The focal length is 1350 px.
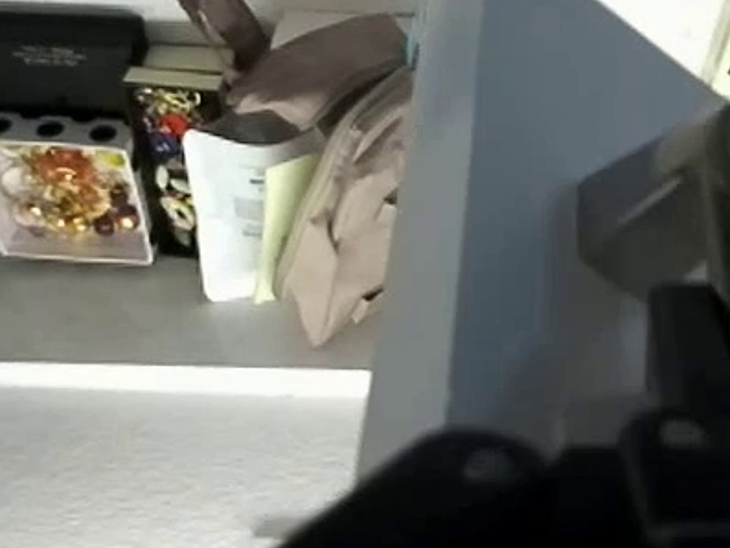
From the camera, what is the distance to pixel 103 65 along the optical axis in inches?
37.19

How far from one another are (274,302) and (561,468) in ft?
2.803

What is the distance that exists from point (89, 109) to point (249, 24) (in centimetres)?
13.6

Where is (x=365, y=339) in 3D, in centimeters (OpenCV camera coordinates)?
(0.2, 4.5, 94.3)

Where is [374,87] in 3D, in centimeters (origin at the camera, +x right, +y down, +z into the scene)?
(0.7, -11.6, 83.8)

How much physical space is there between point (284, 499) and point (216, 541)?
5.0 cm

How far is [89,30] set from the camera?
952mm

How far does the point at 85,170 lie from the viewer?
96.9cm

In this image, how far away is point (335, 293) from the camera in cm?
90.6

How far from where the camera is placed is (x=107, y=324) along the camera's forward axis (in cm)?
97.6

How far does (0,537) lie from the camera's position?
0.860 metres

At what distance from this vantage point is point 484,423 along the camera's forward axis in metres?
0.170

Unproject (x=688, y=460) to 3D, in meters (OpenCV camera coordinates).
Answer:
(0.030, 0.017, 0.122)

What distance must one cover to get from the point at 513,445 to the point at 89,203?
89.7 cm

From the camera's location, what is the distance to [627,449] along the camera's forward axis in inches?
4.97

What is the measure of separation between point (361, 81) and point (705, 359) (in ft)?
2.311

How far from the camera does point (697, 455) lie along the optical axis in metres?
0.122
